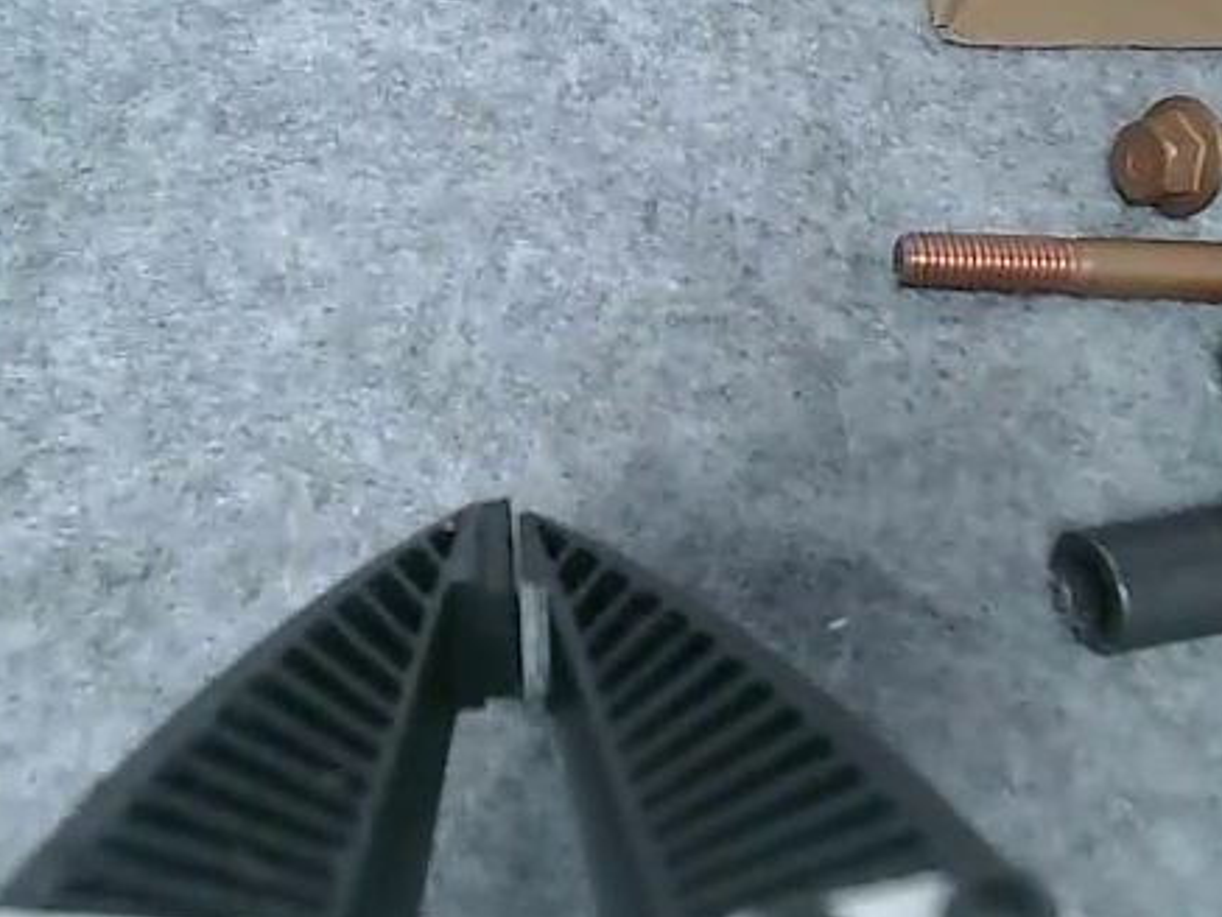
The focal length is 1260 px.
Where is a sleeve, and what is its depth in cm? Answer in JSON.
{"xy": [1184, 571], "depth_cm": 17.7}
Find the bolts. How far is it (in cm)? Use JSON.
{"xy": [1128, 258], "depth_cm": 20.8}
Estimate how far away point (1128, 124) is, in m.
0.236
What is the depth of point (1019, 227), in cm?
22.2
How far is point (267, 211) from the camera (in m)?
0.210
